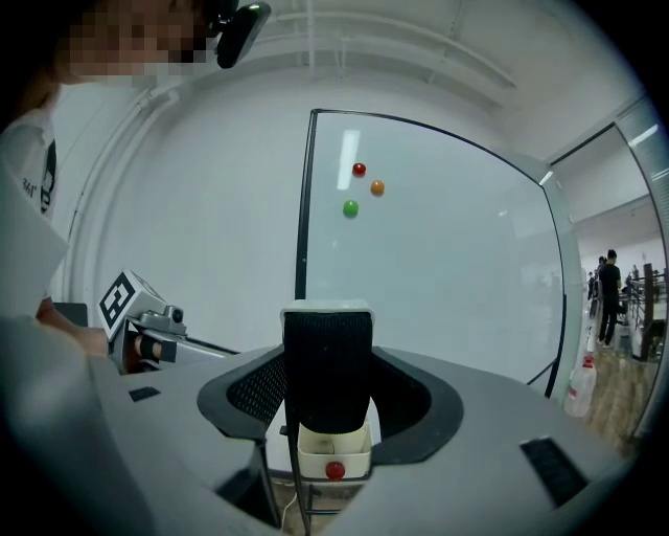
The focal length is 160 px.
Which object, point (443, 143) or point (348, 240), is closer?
point (348, 240)

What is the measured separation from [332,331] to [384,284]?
223mm

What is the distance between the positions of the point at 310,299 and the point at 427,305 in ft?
0.761

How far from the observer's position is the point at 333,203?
308 millimetres

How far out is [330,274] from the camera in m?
0.290

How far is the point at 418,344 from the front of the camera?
27.8cm

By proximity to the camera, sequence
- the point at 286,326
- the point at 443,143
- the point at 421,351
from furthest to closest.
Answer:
the point at 443,143
the point at 421,351
the point at 286,326

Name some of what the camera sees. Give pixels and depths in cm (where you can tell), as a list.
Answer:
- eraser (326, 365): 8.8 cm
- box (330, 456)

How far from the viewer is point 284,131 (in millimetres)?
338

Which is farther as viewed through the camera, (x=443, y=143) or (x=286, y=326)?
(x=443, y=143)

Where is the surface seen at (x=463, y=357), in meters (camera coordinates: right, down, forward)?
(0.304, 0.207, 0.276)

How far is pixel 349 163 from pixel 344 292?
28.7 centimetres

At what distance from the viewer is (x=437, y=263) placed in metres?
0.301

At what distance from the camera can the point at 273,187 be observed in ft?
1.033

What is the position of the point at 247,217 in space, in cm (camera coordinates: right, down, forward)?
(-18.4, -11.0, 30.6)

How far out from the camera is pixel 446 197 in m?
0.324

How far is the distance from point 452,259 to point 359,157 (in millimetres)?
317

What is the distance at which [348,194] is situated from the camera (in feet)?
1.024
